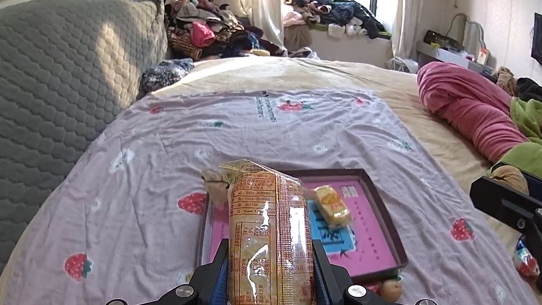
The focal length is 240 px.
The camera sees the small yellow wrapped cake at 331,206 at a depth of 39cm.
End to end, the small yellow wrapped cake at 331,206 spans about 9cm.
